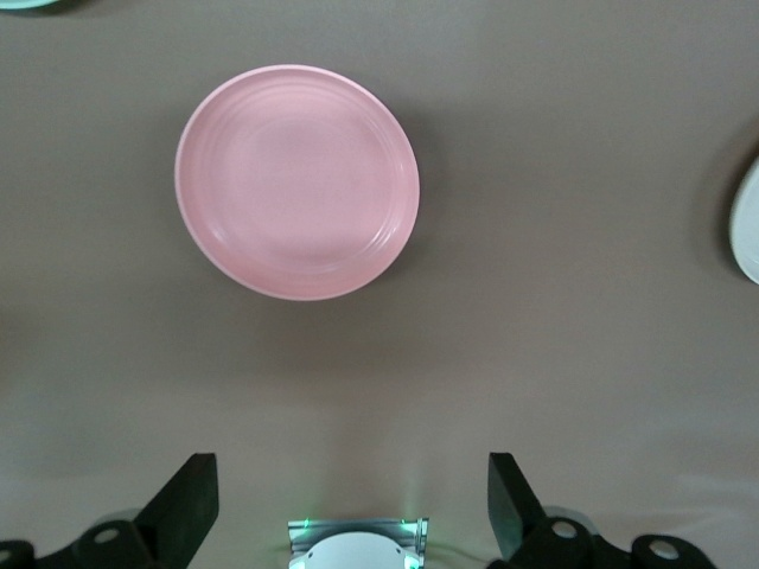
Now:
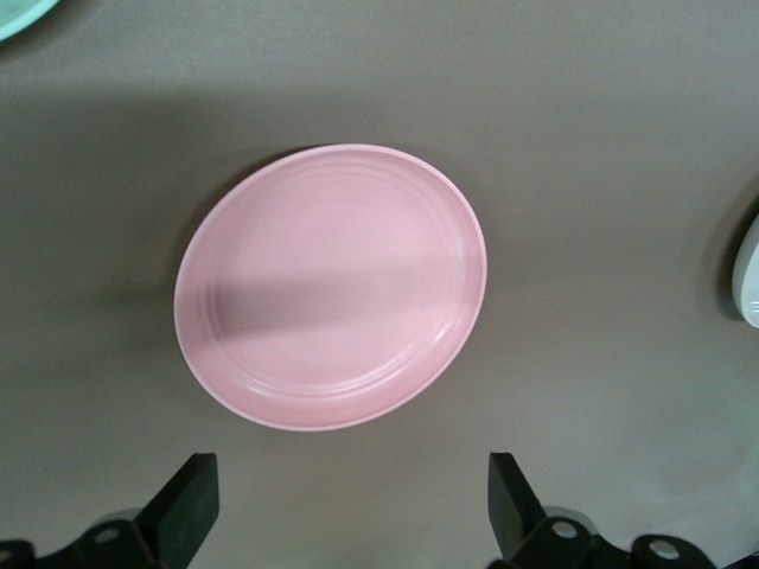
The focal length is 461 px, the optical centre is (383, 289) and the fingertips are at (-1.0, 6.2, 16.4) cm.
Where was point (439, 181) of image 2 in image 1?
[364, 95]
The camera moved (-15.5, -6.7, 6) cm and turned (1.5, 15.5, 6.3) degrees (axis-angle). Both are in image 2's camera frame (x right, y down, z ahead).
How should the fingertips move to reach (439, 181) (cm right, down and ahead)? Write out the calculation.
Match in image 1: (364, 95)
Lens distortion: small
Corrected for the turn = (364, 95) rotated by (-1.5, -15.5, -6.3) degrees = (214, 109)
Parallax in x = 214 − 439 = -225 px
Pixels from centre = 214 − 383 = -169 px
Depth = (focal length × move right − pixels from centre × move ahead) / parallax = (461 × (-15.5) − (-169) × 6) / (-225) = (-7145.5 − (-1014)) / (-225) = -6131.5 / (-225) = 27.3 cm
Right of the camera = (x − centre x) × depth / focal length = (439 − 383) × 27.3 / 461 = 3.3 cm
Down from the camera = (y − centre y) × depth / focal length = (181 − 289) × 27.3 / 461 = -6.4 cm
From the fingertips = (right, down, depth) − fingertips = (3.3, -6.4, 27.3) − (-1.0, 6.2, 16.4) = (4.3, -12.6, 10.9) cm
Between the fingers? no
